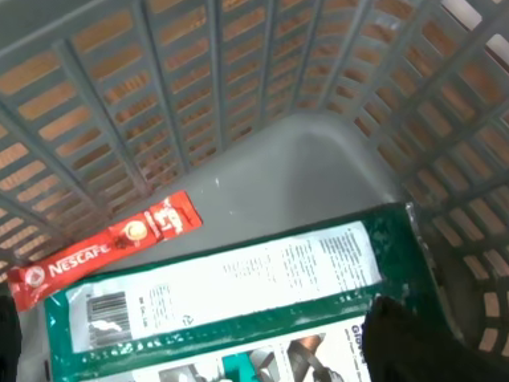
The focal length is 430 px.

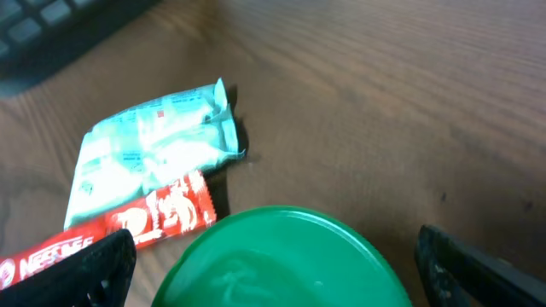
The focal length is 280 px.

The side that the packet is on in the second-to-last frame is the left.
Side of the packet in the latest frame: left.
